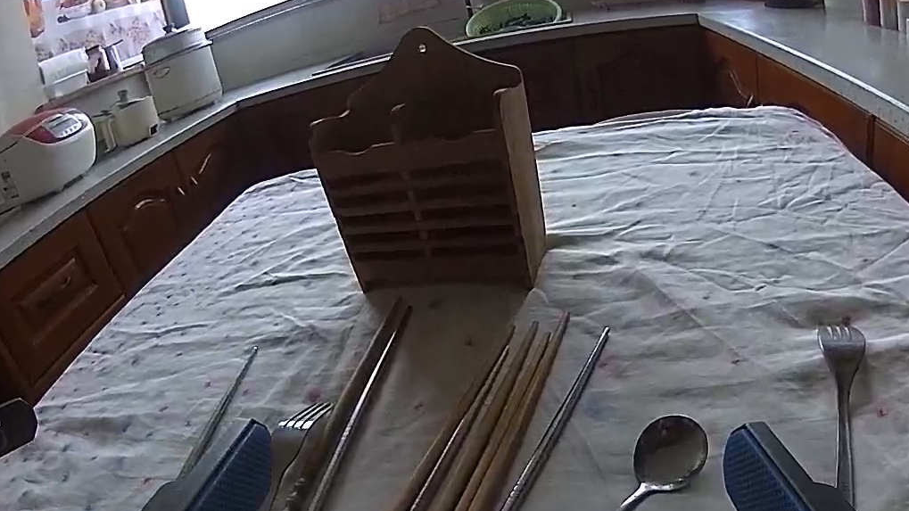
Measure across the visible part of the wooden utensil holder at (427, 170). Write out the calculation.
True span ≈ 18.9 cm
Opposite edges: (406, 34), (440, 282)
Apparent span = √((440 - 406)² + (282 - 34)²) = 250 px
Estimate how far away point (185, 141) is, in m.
1.351
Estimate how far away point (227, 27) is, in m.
2.096
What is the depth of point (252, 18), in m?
2.090
